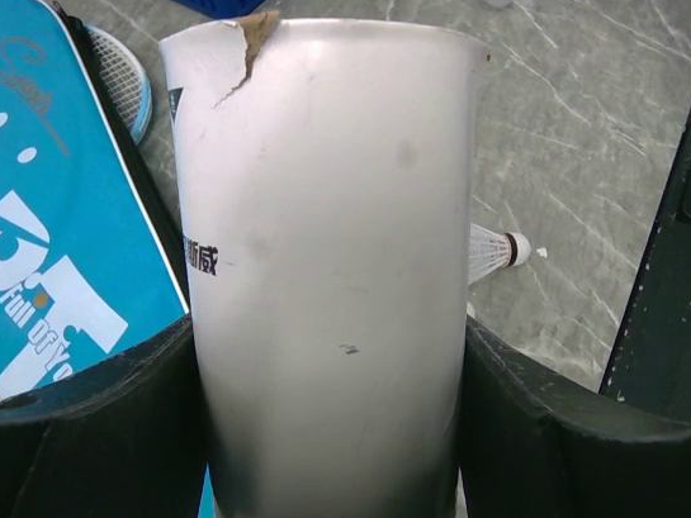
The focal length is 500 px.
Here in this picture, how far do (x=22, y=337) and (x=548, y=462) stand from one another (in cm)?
37.2

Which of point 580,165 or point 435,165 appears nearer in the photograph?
point 435,165

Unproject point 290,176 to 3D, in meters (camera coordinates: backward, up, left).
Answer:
(-0.080, 0.013, 0.009)

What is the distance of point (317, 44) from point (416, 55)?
0.016m

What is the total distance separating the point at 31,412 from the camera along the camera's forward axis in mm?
69

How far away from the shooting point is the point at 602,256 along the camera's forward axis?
0.390 metres

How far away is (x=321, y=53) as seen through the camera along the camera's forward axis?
75 millimetres

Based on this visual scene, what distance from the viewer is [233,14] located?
517 millimetres

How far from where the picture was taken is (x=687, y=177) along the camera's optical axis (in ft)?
1.359

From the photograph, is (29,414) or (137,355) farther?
(137,355)

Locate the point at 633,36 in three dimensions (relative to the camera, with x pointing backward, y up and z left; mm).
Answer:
(-504, 233, -301)

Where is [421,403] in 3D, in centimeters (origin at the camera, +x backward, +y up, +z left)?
(-9.6, -2.8, -1.5)

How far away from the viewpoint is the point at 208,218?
3.49 inches

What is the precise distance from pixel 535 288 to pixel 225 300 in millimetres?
336

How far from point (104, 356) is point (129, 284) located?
0.049 m

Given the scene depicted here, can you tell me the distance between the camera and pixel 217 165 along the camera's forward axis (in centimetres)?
8.4

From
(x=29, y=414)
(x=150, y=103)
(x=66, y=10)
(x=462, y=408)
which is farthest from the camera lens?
(x=66, y=10)

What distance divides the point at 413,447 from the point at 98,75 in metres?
0.463

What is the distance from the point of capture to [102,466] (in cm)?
7.6

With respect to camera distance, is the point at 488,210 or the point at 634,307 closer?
the point at 634,307

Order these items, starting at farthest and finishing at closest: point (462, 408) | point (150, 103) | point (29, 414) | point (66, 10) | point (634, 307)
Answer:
point (66, 10) → point (150, 103) → point (634, 307) → point (462, 408) → point (29, 414)

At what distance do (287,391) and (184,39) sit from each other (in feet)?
0.206

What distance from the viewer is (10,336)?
1.134 feet
